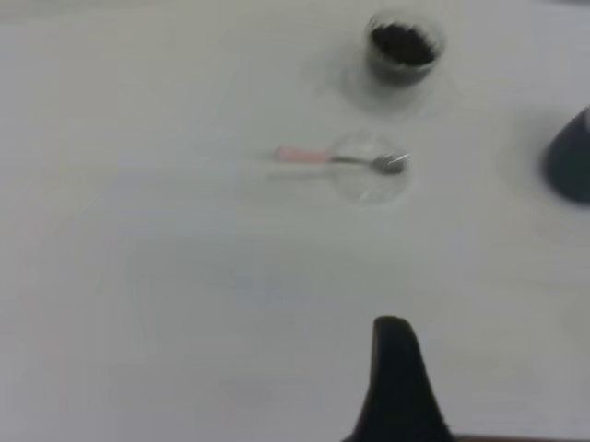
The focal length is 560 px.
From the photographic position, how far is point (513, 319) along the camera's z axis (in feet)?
1.768

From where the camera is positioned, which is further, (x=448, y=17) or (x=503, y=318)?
(x=448, y=17)

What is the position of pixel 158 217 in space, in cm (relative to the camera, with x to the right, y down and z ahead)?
(-13.8, -1.0, 54.4)

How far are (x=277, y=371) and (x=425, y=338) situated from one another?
13.9cm

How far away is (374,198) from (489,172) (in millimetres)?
136

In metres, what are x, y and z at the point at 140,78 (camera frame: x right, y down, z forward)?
(-0.175, -0.163, 0.620)

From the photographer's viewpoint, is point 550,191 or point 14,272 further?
point 550,191

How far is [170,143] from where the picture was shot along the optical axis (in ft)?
1.921

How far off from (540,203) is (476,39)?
23.8cm

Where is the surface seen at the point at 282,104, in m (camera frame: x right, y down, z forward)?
(-0.021, -0.137, 0.628)

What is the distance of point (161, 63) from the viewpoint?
24.93 inches

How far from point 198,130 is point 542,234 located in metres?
0.373

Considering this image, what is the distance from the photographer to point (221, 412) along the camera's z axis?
470 mm

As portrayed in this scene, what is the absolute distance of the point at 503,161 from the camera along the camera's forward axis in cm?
62.5

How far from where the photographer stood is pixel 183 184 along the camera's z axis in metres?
0.564

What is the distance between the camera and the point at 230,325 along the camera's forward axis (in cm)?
50.3

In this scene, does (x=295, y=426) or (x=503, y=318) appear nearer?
(x=295, y=426)

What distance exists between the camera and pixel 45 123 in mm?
579

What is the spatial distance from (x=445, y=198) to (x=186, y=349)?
304 millimetres

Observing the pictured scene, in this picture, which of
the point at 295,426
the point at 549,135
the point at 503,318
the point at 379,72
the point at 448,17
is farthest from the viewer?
the point at 448,17

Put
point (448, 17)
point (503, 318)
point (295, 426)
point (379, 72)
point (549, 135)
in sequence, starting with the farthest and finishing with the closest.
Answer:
point (448, 17) > point (549, 135) > point (379, 72) > point (503, 318) > point (295, 426)

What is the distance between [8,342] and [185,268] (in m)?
0.156

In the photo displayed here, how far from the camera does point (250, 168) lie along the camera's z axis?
22.94 inches
